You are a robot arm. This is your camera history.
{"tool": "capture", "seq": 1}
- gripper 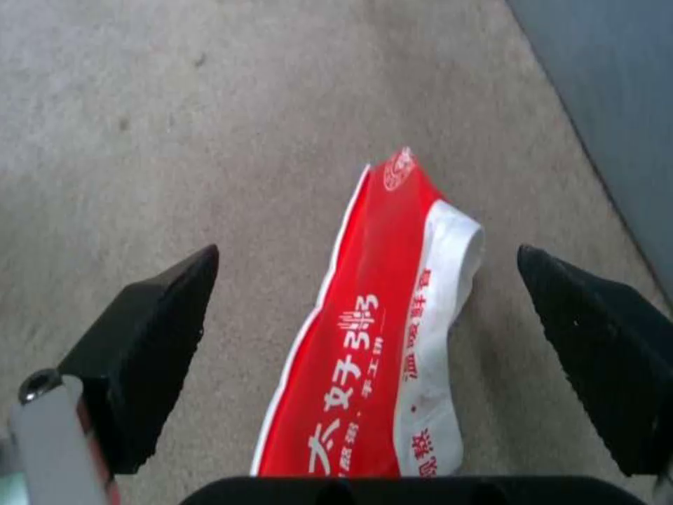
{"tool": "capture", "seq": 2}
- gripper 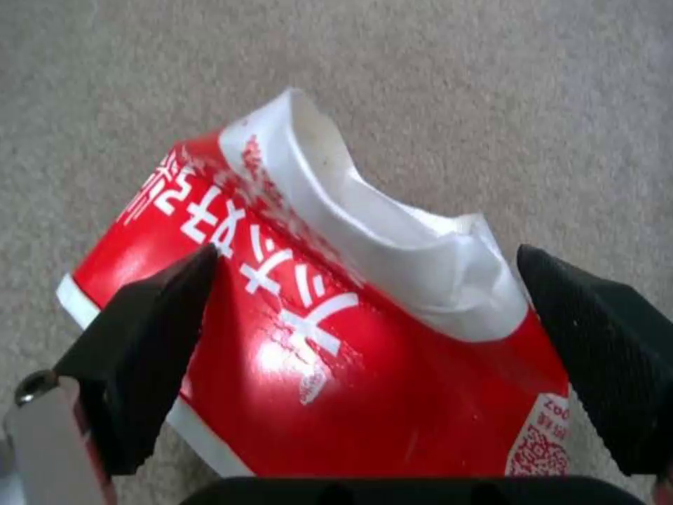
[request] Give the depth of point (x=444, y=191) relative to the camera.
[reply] 17.2 centimetres
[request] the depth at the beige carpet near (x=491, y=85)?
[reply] 19.9 centimetres
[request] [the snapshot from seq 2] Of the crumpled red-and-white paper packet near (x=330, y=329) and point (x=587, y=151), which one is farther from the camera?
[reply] Point (x=587, y=151)
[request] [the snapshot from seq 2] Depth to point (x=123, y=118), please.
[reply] 15.0 centimetres
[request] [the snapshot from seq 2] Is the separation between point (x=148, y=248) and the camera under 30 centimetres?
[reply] Yes
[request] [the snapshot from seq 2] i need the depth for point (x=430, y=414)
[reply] 10.2 centimetres
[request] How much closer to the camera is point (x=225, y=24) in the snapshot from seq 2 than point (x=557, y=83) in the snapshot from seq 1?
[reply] 8.1 centimetres
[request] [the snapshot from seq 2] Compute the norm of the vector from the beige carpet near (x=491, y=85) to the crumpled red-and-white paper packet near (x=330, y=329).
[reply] 15.7 centimetres
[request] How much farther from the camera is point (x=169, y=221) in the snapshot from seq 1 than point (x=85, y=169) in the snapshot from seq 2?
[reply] 9.3 centimetres
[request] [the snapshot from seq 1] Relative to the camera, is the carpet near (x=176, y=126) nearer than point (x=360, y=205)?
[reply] No
